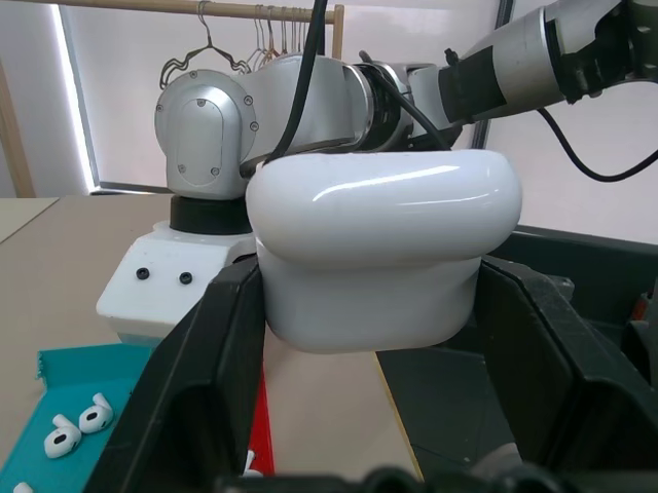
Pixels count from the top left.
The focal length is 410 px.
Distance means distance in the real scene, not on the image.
| Distance (the point at (404, 295), the point at (438, 245)) | 2 centimetres |
| the point at (241, 301) distance from viewpoint | 8 centimetres |
| the point at (241, 301) → the point at (421, 306) length | 4 centimetres |
| the point at (504, 182) range from camera | 8 centimetres |
| the point at (321, 163) z distance from camera | 8 centimetres |
| Distance (the point at (321, 163), the point at (362, 249)) | 2 centimetres |
| camera depth of the point at (421, 306) | 9 centimetres |
| distance camera to the point at (404, 295) | 9 centimetres |
